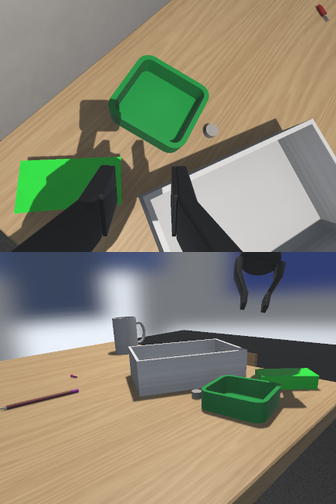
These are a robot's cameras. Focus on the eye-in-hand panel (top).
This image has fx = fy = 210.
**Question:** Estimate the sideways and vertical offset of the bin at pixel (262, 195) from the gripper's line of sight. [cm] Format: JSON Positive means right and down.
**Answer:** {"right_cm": 13.8, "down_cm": 11.0}

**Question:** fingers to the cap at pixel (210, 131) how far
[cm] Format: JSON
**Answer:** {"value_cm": 18.0}

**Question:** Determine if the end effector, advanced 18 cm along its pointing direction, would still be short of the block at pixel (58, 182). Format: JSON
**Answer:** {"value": false}

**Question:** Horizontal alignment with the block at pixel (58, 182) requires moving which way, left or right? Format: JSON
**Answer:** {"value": "left"}

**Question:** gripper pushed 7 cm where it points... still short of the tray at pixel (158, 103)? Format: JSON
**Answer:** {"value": true}

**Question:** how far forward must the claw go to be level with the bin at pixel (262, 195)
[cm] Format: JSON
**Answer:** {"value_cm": 13.0}

